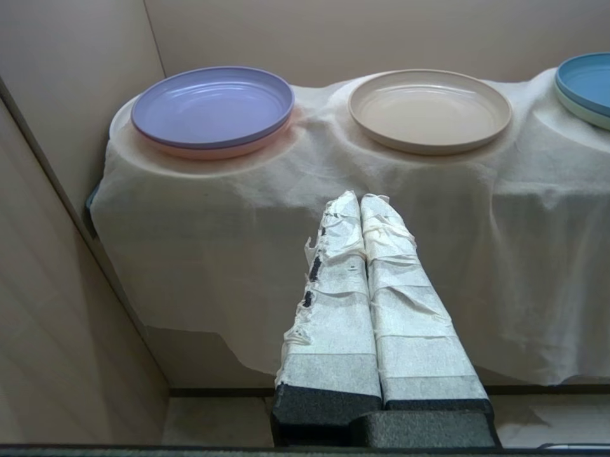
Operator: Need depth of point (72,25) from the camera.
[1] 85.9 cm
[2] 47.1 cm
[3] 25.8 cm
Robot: 2
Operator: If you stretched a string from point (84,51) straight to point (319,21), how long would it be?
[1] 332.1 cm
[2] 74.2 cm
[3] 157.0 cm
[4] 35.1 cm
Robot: 4
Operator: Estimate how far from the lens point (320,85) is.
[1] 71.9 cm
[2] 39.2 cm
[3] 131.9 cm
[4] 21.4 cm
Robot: 1
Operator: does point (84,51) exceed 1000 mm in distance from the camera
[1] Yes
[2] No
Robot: 2
